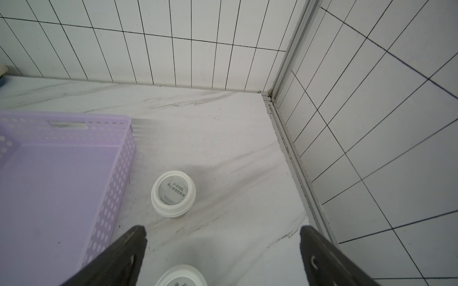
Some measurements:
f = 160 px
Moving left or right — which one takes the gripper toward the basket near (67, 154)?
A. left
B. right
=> A
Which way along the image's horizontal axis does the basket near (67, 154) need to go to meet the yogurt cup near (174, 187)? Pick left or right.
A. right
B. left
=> A
